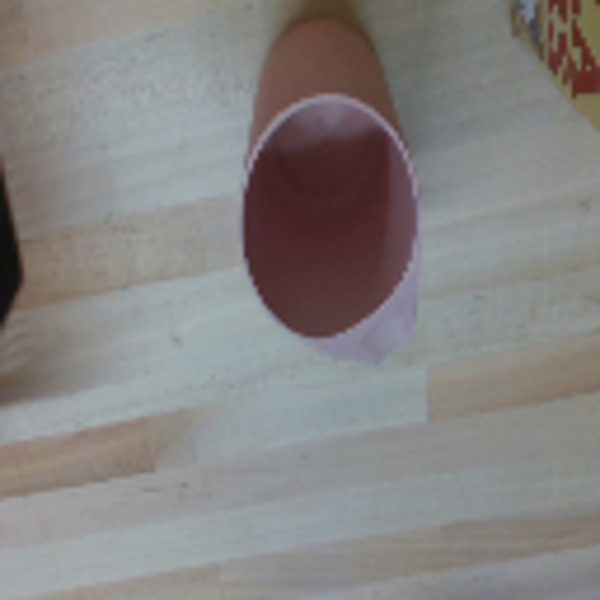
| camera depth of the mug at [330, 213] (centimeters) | 34.5 |
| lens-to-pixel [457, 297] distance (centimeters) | 38.0 |
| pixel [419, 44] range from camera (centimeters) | 32.7 |
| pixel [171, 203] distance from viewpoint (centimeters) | 35.8 |
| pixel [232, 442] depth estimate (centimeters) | 41.5 |
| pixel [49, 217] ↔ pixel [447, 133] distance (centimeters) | 24.6 |
